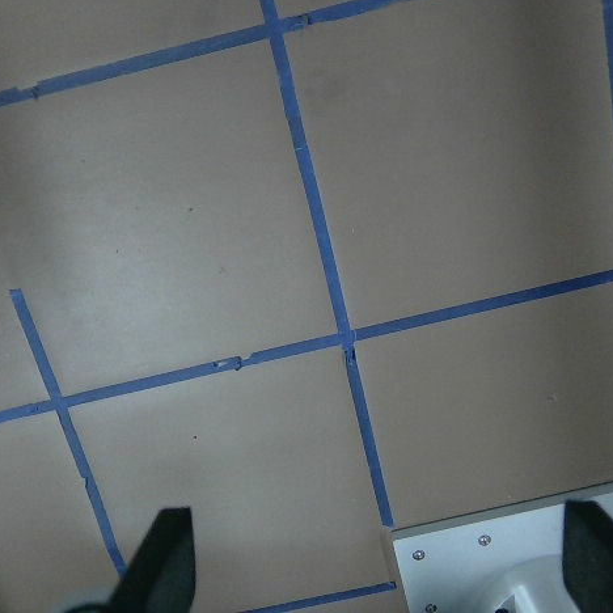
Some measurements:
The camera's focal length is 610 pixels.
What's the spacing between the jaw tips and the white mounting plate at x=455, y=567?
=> 0.444 metres.
